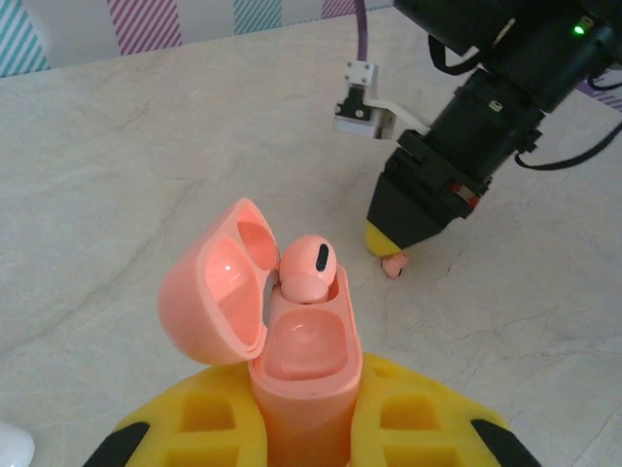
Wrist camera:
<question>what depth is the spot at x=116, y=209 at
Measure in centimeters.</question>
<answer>It's roughly 32.6 centimeters from the lens.</answer>
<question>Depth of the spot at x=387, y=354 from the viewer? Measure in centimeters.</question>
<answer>Estimated at 26.6 centimeters.</answer>
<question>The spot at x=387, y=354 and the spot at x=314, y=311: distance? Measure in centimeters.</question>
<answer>approx 20.4 centimeters</answer>
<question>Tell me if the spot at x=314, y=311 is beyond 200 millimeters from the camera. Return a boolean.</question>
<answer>false</answer>
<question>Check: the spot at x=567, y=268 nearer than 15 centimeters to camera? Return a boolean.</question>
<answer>false</answer>
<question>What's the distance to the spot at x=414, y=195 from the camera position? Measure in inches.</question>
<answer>Looks like 10.7 inches.</answer>
